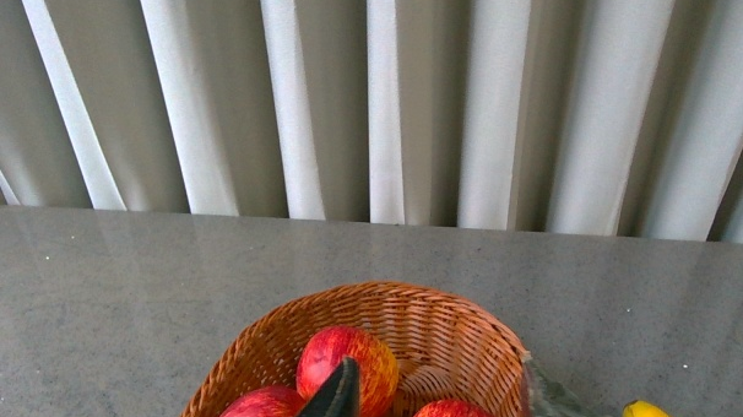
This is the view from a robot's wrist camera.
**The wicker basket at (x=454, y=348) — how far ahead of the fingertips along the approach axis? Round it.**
10 inches

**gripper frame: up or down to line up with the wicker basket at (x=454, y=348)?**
Down

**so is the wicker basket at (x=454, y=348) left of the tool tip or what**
No

